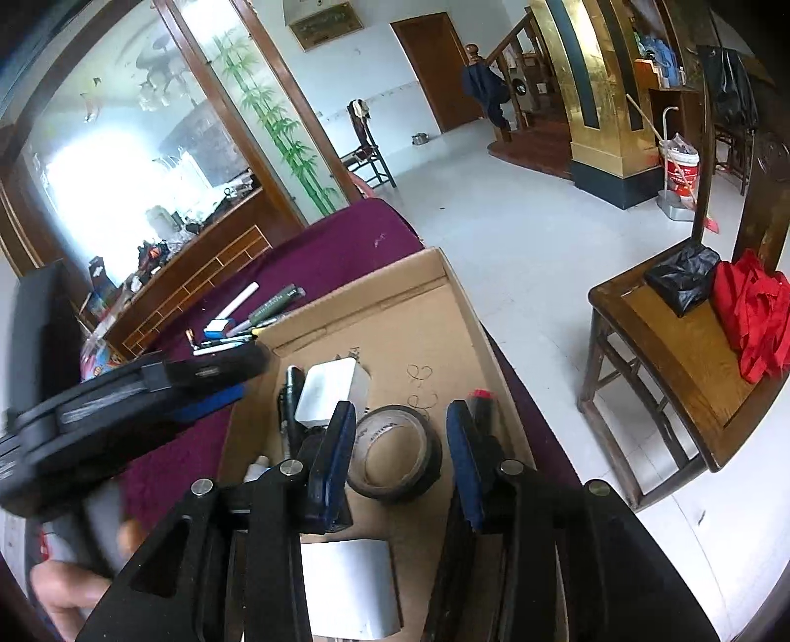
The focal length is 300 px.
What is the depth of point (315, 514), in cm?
6.6
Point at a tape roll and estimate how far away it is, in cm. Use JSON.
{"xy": [395, 452], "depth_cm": 17.8}
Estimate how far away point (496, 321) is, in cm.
120.1
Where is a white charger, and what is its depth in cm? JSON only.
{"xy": [329, 393], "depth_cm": 20.4}
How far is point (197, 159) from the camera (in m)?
0.872
